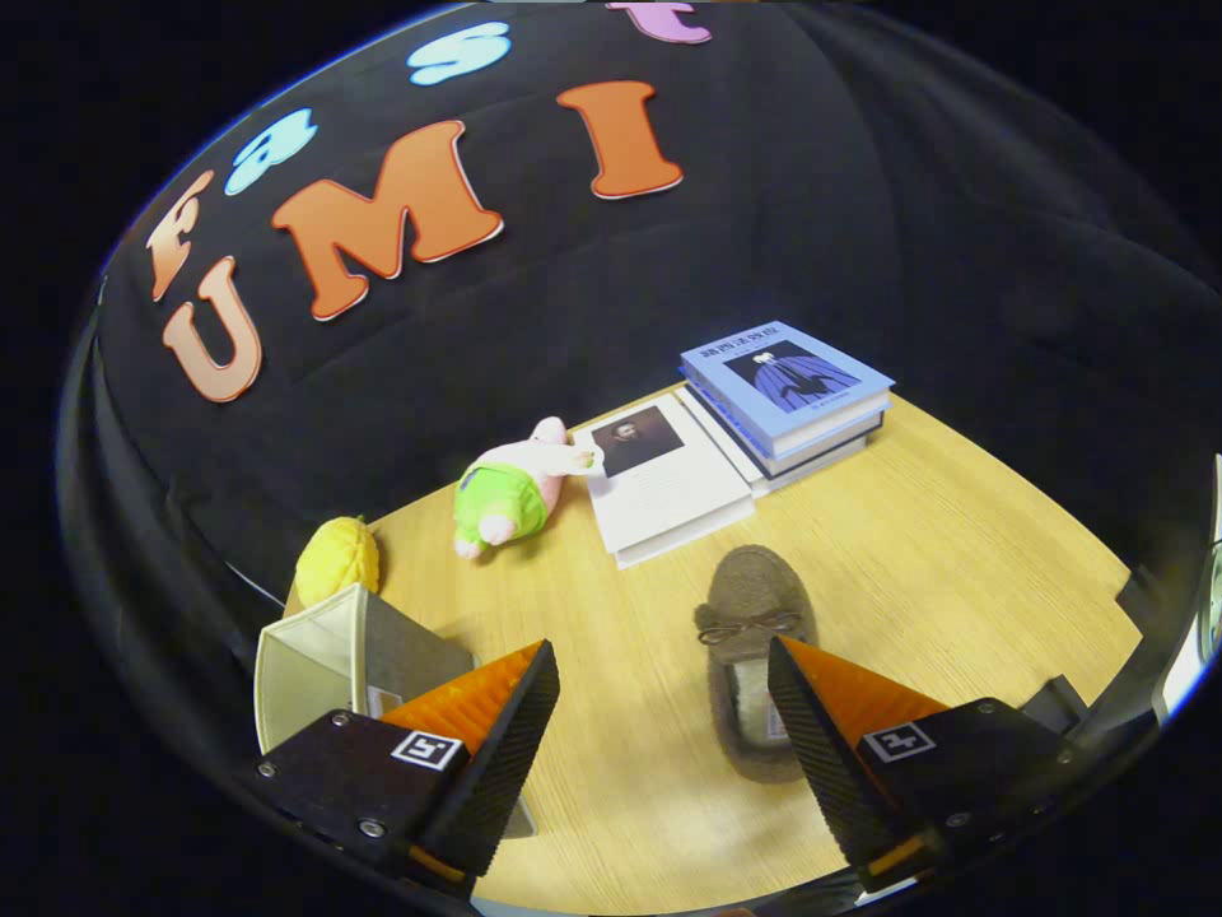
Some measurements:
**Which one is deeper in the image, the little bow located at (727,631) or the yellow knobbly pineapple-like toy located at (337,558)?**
yellow knobbly pineapple-like toy

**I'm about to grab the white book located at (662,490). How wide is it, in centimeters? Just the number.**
17

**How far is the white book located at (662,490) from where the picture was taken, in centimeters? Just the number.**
45

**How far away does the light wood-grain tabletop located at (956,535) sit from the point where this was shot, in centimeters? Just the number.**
33

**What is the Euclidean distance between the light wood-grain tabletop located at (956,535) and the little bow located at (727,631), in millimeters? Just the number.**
255

